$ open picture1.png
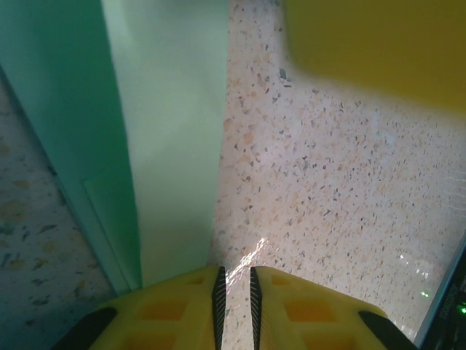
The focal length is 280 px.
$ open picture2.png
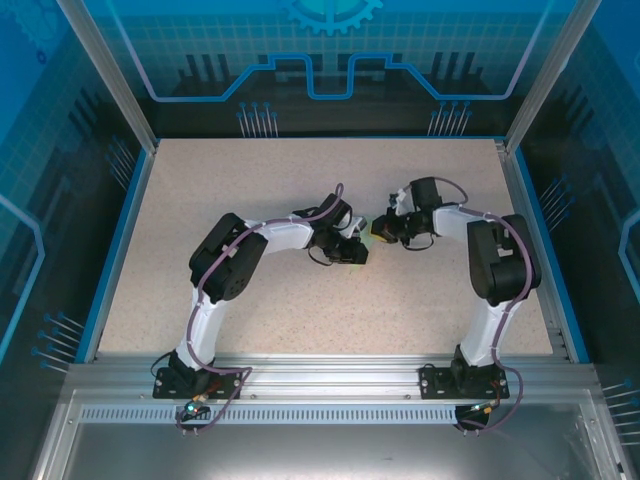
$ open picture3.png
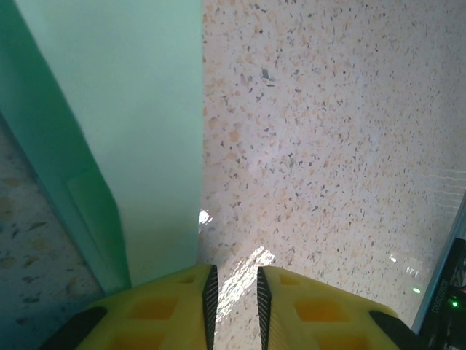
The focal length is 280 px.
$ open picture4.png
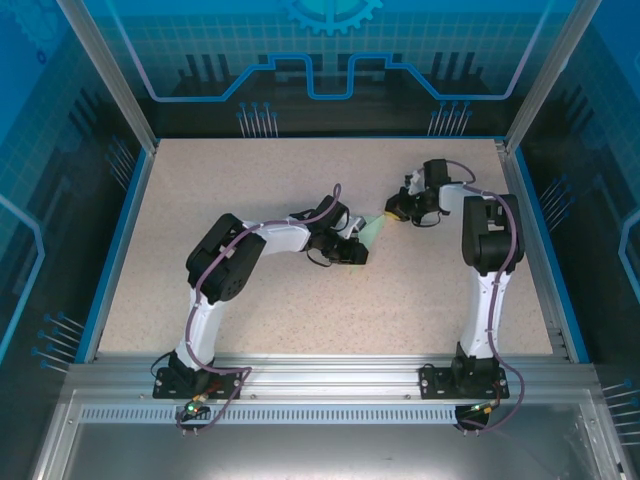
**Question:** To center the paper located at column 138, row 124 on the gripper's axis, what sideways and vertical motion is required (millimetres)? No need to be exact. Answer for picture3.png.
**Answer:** 26 mm left; 51 mm up

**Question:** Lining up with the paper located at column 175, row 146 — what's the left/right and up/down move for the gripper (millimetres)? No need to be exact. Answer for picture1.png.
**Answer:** 17 mm left; 45 mm up

